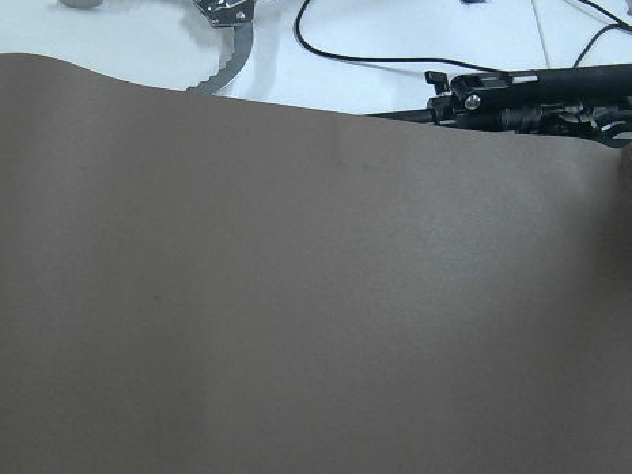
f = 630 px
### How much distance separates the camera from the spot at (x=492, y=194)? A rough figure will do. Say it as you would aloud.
thirty-three centimetres

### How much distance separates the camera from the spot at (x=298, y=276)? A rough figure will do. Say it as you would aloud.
twenty-nine centimetres

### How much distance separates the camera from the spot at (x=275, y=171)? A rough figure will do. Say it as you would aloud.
thirty-one centimetres

